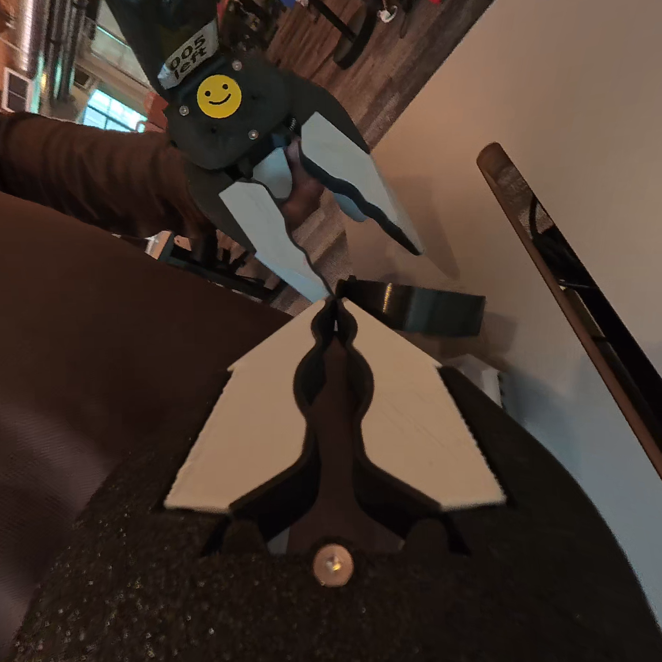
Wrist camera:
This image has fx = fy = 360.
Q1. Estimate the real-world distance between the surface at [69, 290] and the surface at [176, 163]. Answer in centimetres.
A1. 15.3 cm

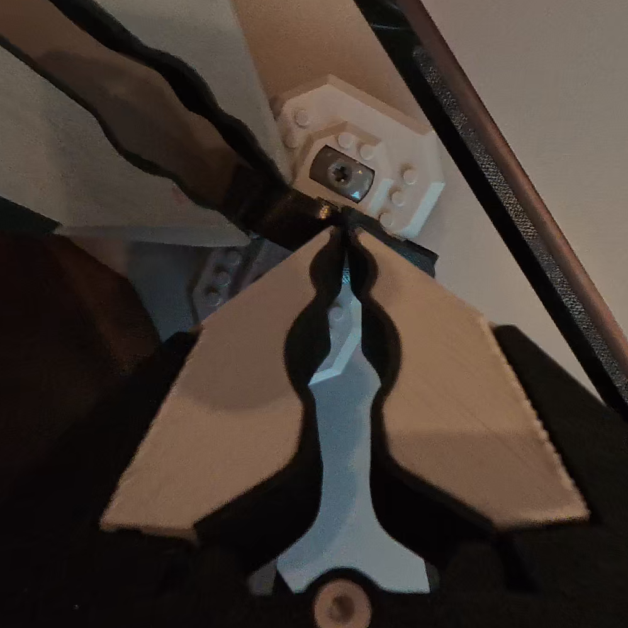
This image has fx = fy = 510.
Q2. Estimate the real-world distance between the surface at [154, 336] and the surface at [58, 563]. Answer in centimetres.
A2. 16.0 cm

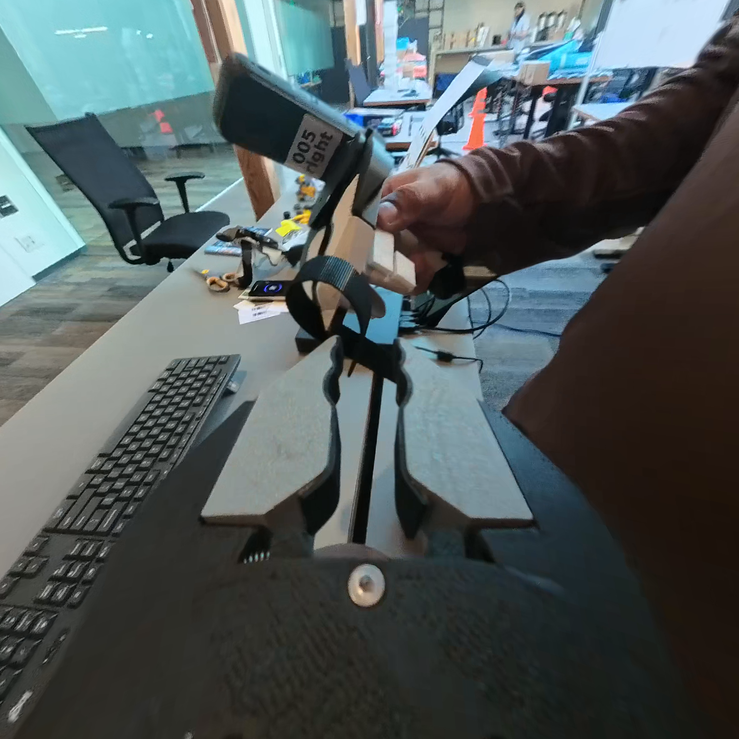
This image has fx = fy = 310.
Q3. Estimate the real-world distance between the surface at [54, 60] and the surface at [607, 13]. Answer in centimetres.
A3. 470.2 cm

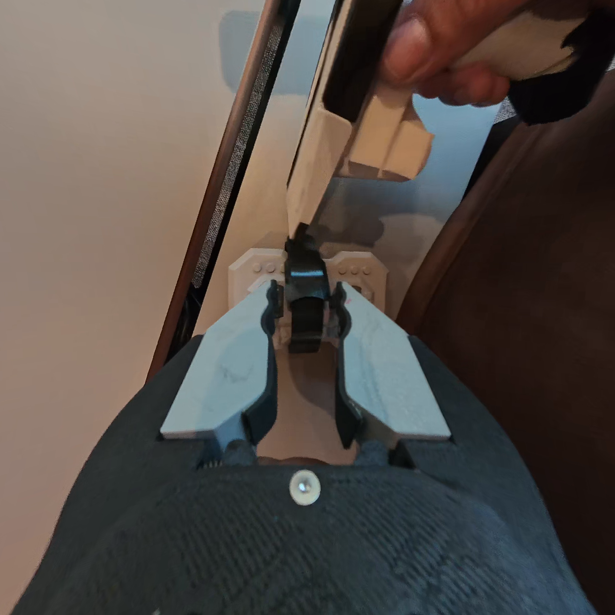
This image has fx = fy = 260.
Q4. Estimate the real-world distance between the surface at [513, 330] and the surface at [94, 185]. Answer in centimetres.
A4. 26.6 cm

